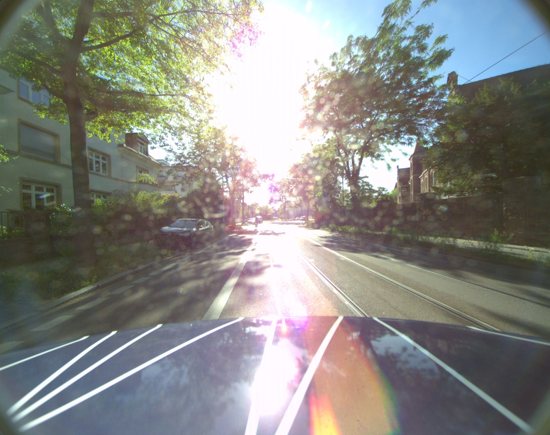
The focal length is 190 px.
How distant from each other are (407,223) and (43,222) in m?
19.6

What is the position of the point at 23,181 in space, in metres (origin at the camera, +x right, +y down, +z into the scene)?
(-13.83, -2.07, 10.58)

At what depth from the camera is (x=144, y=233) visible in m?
12.8

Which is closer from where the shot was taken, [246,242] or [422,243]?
[422,243]

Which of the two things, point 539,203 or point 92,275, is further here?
point 539,203

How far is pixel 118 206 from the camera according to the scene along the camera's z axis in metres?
10.7

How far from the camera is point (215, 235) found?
15682mm

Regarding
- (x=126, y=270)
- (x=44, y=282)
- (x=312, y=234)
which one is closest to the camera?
(x=44, y=282)

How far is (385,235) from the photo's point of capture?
1134 centimetres

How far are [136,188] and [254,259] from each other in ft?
56.8

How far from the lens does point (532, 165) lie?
446 inches

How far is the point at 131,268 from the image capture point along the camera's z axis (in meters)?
6.36

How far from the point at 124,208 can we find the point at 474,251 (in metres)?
16.0

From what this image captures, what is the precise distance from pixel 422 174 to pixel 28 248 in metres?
62.9

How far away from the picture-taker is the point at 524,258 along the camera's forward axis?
5.84m

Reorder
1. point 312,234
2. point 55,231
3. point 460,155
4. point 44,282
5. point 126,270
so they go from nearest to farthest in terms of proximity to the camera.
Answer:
point 44,282 → point 126,270 → point 55,231 → point 460,155 → point 312,234

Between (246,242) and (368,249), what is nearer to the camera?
(368,249)

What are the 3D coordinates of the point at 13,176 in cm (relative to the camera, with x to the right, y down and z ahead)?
(-1379, -224, 1013)

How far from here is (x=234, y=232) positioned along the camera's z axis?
74.4 ft

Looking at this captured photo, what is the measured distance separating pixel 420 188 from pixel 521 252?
57987 millimetres

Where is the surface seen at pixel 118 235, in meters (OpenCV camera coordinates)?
(-8.72, 0.88, 10.72)

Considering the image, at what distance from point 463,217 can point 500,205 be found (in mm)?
1700

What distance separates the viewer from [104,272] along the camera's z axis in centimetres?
532
